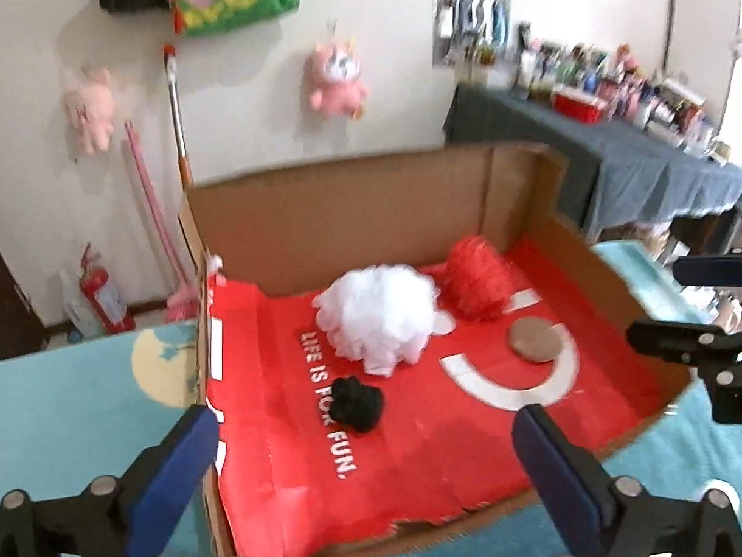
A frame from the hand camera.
Prompt: In a left-right mirrored copy of the photo, which side of the red knitted ball at (477, 272) is the small black ball at (358, 406) on, right or left?
Response: Right

Prompt: To help someone find the small black ball at (358, 406), should I tell them to look right of the red knitted ball at (477, 272) in the image?
Response: No

Prompt: Suppose the red knitted ball at (477, 272) exactly fills one box and the small black ball at (358, 406) exactly fills another. Which box holds the small black ball at (358, 406), the smaller box or the bigger box?
Response: The smaller box

